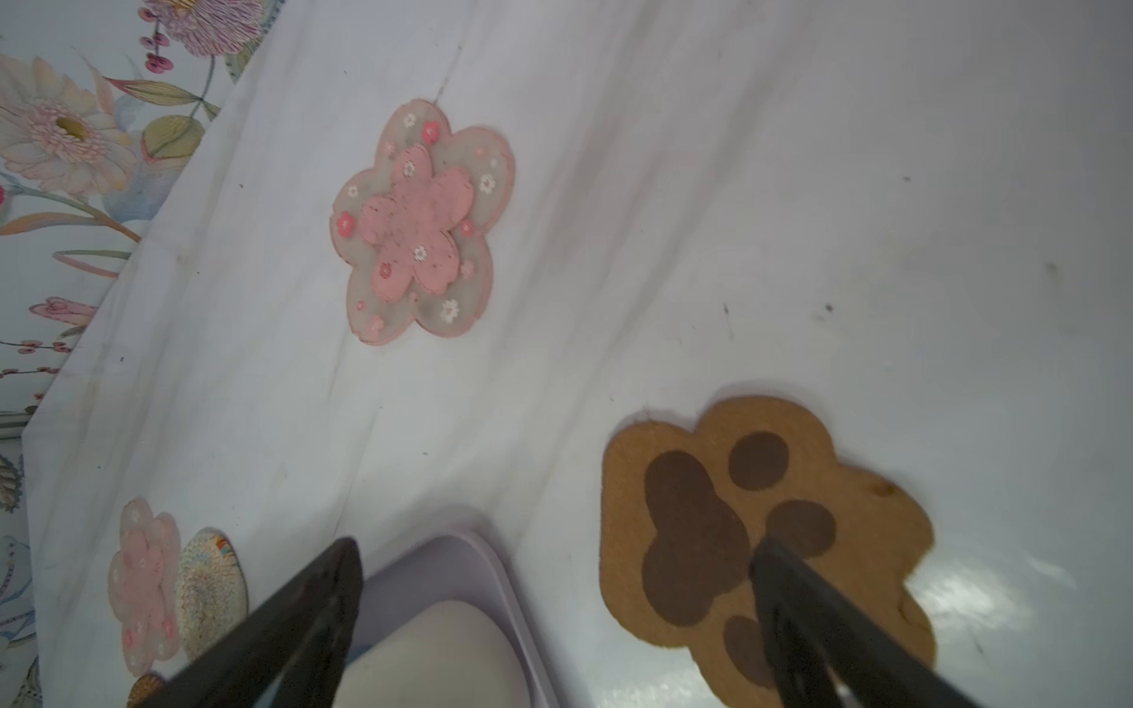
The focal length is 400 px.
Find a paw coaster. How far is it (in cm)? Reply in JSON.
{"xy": [729, 482], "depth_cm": 16.6}
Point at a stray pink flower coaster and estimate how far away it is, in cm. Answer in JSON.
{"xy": [415, 215], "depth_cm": 26.0}
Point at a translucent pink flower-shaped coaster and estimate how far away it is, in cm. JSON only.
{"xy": [143, 566], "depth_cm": 39.7}
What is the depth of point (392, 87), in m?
0.281
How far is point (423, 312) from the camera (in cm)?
25.1
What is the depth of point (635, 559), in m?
0.180
